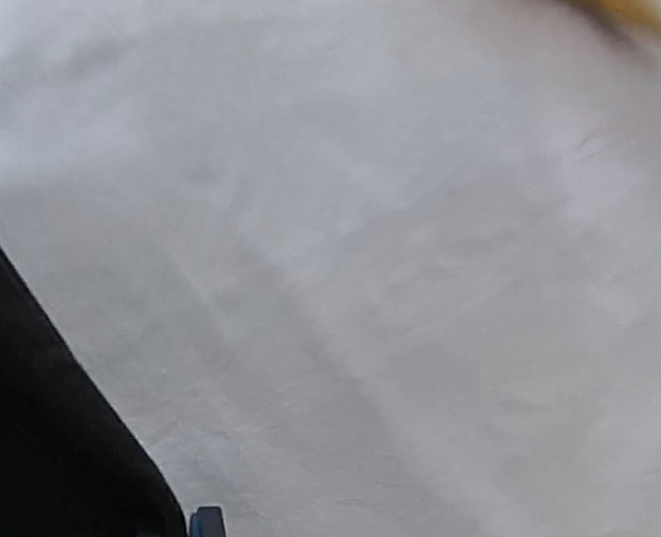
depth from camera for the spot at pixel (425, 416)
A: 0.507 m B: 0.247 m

B

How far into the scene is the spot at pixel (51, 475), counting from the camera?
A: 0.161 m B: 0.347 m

A

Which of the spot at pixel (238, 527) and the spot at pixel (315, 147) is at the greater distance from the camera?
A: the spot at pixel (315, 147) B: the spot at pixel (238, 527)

A

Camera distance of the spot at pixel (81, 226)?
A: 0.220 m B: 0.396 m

A

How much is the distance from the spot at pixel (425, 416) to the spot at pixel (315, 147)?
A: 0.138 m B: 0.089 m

A

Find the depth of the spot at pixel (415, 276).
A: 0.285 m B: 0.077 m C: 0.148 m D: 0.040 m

A

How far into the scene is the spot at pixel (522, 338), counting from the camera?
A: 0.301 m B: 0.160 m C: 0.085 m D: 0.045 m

A

